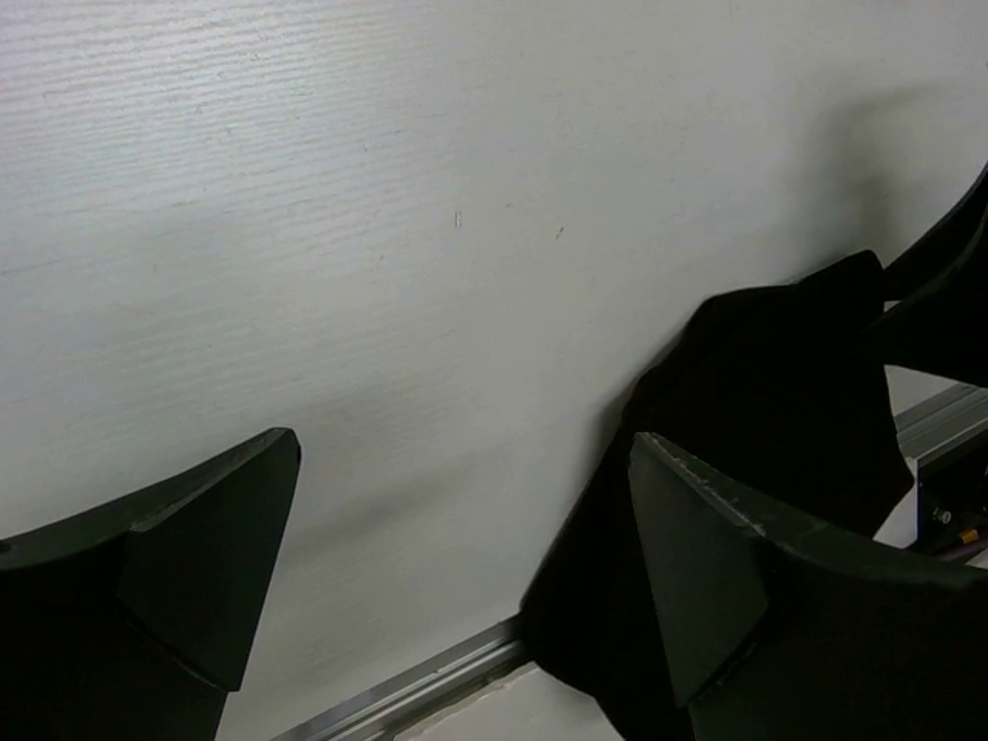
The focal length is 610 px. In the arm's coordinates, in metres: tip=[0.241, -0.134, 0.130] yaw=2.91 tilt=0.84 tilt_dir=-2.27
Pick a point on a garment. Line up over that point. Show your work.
Garment: pixel (769, 386)
Spot straight below the gripper: (343, 377)
Offset right in the image ≈ 0.252 m
Offset up in the image ≈ -0.022 m
Image right, in the arm's axes = (cos(yaw), sin(yaw)) = (cos(2.91), sin(2.91)) = (-0.973, 0.230)
Image up, in the arm's axes = (-sin(yaw), cos(yaw)) = (-0.230, -0.973)
Move = offset right × image right + offset up × image up = 0.252 × (-0.973, 0.230) + (-0.022) × (-0.230, -0.973) = (-0.240, 0.079) m
Target = tip + move = (0.241, -0.134) + (-0.240, 0.079) = (0.001, -0.055) m
Distance to move = √((-0.240)² + 0.079²) = 0.253 m
Already lined up (within 0.02 m)? 0.253 ≥ 0.02, so no
